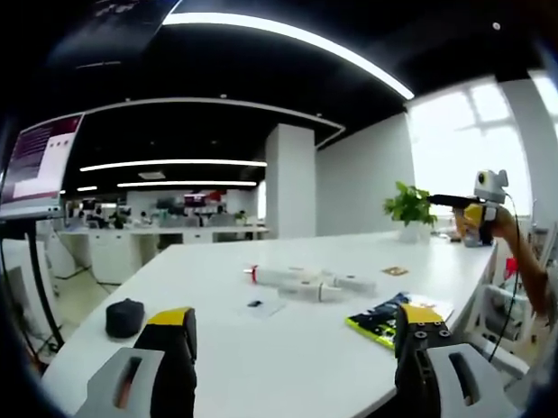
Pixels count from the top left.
[request] From this vantage point, how far off is the spot at pixel (x=364, y=91) (centimeters)? Leave out the unit.
[reply] 227
[request] What's the distance to the spot at pixel (x=327, y=122) from the camera position (centimeters)? Leave out the unit.
[reply] 311
[request] Compare the depth of the spot at pixel (x=354, y=166) and the spot at pixel (x=170, y=284). Which is farther?
[reply] spot at pixel (x=354, y=166)
[request] Where along the depth axis is the spot at pixel (x=351, y=149), counting from the camera (centimeters)? Leave out the unit.
[reply] 343
[request] Distance from the spot at pixel (x=170, y=284) to the spot at pixel (x=184, y=336) (centimeters)? Leave out the unit.
[reply] 38
